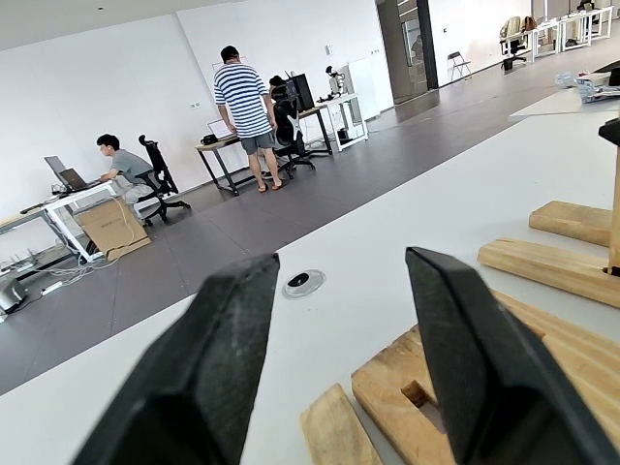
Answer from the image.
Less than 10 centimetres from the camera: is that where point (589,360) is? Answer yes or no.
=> no
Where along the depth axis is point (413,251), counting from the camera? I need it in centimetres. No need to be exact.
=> 9 centimetres
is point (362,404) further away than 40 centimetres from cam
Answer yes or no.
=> no
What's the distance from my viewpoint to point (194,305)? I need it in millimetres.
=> 64 millimetres
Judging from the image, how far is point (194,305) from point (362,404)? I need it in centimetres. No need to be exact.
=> 17 centimetres
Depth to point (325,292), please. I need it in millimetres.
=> 339 millimetres
